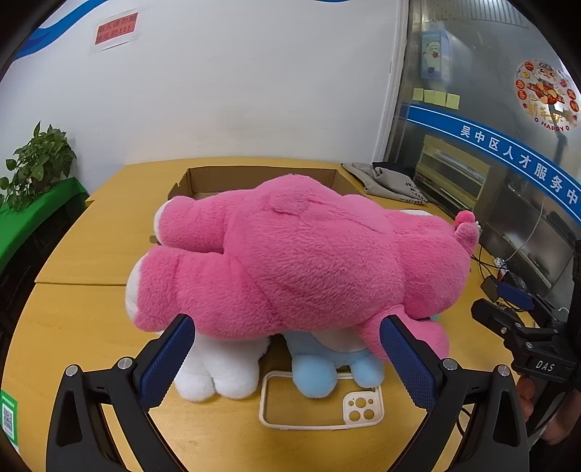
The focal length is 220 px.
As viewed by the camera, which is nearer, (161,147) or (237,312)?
(237,312)

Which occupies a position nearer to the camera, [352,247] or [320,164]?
[352,247]

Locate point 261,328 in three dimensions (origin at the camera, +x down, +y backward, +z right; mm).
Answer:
(59, -161, -20)

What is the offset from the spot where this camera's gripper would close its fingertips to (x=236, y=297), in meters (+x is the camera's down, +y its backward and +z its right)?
(0.000, -0.026, -0.037)

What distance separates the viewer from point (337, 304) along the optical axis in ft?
0.504

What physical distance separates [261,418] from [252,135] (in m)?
1.041

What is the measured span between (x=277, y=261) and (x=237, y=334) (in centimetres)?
6.6

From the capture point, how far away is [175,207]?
0.212 meters

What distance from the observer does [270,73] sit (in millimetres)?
759

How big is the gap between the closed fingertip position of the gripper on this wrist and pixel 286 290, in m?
0.020

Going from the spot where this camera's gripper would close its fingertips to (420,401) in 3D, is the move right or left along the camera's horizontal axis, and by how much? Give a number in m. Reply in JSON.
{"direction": "right", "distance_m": 0.052}

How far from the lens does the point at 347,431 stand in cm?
19.5

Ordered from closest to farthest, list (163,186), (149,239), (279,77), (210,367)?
1. (210,367)
2. (149,239)
3. (163,186)
4. (279,77)

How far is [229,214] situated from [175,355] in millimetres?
147

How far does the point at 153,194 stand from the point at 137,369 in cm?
70.0

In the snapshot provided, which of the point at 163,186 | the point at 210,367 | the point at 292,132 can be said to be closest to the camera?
the point at 210,367

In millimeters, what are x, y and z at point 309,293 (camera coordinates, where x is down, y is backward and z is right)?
(29, -147, 15)

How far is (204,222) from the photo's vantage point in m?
0.207

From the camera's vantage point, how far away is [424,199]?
794 millimetres

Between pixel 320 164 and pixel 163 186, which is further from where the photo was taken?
pixel 320 164

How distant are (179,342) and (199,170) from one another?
0.577 meters

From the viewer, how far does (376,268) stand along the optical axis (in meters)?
0.159

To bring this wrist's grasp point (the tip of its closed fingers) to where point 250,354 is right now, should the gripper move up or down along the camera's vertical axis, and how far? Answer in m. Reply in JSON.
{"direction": "down", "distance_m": 0.080}

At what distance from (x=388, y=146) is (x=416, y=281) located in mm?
1174

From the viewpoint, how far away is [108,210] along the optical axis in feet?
1.674

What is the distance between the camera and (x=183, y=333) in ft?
0.325

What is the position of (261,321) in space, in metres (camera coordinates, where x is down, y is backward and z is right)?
(0.053, -0.159, -0.019)
